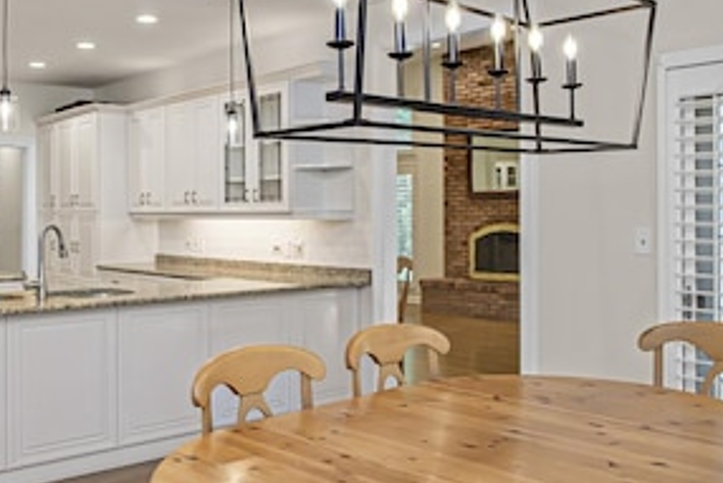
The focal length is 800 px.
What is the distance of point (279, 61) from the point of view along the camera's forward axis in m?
5.95

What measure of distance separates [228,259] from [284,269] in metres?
0.75

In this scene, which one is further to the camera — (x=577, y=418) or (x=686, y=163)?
(x=686, y=163)

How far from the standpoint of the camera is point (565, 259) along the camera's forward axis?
418 centimetres

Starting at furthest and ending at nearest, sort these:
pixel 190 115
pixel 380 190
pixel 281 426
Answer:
pixel 190 115
pixel 380 190
pixel 281 426

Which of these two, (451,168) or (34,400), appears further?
(451,168)

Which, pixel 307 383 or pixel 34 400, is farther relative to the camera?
pixel 34 400

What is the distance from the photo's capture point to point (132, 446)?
4.24 meters

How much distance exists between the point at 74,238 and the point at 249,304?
313 cm

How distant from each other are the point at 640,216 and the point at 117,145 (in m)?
4.57

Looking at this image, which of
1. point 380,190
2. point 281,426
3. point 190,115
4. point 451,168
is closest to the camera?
point 281,426

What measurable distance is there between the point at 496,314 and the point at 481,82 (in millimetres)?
2484

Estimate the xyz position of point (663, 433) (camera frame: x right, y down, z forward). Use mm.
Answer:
(787, 511, 2292)

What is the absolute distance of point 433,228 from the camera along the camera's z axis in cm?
992

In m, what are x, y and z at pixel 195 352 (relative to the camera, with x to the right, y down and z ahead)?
(-0.96, 0.64, 4.52)

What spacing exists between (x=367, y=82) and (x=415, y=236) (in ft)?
16.8

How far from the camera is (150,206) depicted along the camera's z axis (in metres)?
6.62

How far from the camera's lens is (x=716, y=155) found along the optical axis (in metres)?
3.63

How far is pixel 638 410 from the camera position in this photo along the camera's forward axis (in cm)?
255

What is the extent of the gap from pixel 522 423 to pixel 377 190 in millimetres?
2965

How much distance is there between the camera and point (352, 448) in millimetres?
2022

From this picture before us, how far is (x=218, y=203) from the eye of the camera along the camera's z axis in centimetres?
591

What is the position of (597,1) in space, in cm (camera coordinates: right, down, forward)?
(110, -115, 402)
